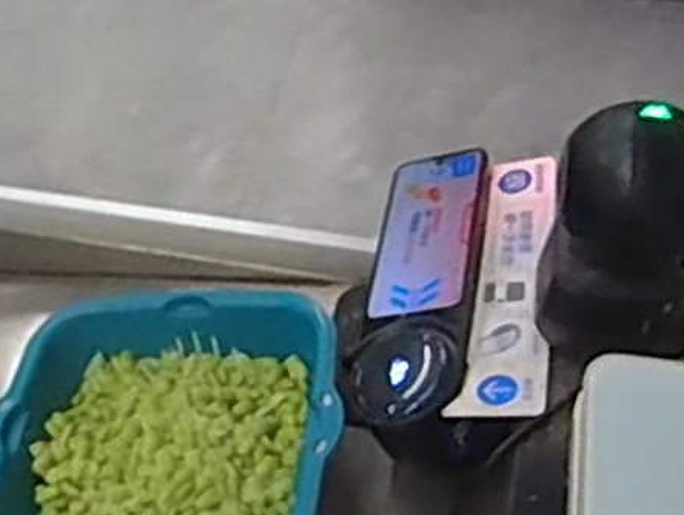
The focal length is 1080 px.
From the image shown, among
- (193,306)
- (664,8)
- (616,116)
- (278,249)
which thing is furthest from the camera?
(664,8)

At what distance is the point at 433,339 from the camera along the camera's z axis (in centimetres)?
71.3

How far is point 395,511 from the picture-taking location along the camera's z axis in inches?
29.16

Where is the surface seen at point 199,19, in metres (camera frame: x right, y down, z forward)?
(-0.338, -0.564, 2.581)

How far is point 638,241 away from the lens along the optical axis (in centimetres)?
61.9

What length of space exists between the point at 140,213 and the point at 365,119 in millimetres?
1438

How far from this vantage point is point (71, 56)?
98.37 inches

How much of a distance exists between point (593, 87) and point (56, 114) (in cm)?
115.9

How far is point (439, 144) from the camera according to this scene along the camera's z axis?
2.272 metres

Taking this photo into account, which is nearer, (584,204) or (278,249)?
(584,204)

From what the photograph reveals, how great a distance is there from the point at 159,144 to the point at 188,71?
241 mm

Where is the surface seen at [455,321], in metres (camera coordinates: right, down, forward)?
(0.075, 0.042, 0.713)

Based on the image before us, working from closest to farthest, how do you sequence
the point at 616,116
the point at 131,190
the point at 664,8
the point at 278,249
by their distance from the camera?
the point at 616,116 → the point at 278,249 → the point at 131,190 → the point at 664,8

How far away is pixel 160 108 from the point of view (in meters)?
2.374

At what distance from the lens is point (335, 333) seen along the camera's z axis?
746mm

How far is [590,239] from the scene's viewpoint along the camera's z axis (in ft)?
2.081

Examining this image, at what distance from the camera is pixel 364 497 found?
0.752 meters

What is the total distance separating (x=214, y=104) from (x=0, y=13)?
1.967 feet

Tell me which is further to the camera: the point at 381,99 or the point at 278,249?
the point at 381,99

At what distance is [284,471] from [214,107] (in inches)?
68.05

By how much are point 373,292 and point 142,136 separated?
1.633m

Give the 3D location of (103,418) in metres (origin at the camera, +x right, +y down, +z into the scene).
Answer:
(-0.170, 0.115, 0.772)
